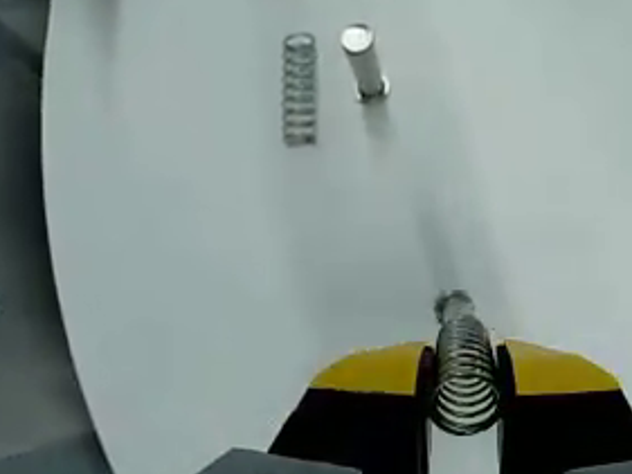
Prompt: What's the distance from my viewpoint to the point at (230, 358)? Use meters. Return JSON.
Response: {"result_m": 0.221}

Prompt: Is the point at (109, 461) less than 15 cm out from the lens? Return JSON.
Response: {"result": false}

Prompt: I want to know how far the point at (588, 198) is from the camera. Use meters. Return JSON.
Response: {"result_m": 0.189}

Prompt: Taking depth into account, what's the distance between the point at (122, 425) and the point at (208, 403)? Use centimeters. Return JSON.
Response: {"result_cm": 6.0}

